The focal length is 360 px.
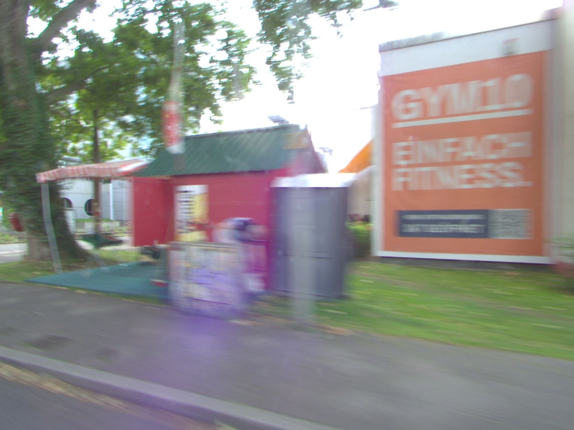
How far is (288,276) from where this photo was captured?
245 inches

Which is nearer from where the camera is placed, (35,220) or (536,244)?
(35,220)

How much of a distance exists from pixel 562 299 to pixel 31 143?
455 inches

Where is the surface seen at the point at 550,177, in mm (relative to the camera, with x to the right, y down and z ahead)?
(6934, -956, 9981)

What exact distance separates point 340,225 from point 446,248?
616 cm

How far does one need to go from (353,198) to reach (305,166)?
238cm

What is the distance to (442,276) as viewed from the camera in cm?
906

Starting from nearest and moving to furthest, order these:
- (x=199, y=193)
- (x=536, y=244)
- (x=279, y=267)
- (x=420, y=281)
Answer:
(x=279, y=267) → (x=199, y=193) → (x=420, y=281) → (x=536, y=244)

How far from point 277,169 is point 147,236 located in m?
2.82

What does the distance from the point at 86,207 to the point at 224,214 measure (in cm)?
5955

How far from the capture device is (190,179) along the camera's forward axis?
6.92 meters

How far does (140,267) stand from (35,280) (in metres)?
2.18

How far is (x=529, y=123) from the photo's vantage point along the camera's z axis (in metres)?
10.1

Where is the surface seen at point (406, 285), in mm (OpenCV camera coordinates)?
(2626, 1487, 8108)

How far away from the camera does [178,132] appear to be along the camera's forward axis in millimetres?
7175

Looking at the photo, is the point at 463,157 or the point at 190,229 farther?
the point at 463,157

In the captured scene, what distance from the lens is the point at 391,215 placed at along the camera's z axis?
11.4 m

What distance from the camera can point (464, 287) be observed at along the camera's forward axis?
8013 mm

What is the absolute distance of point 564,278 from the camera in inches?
349

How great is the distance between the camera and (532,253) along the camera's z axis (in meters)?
10.1

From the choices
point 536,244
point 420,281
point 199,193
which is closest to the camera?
point 199,193

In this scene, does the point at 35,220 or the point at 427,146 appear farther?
the point at 427,146

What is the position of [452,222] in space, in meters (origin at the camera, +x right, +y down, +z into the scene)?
(4.77, 0.20, 10.78)
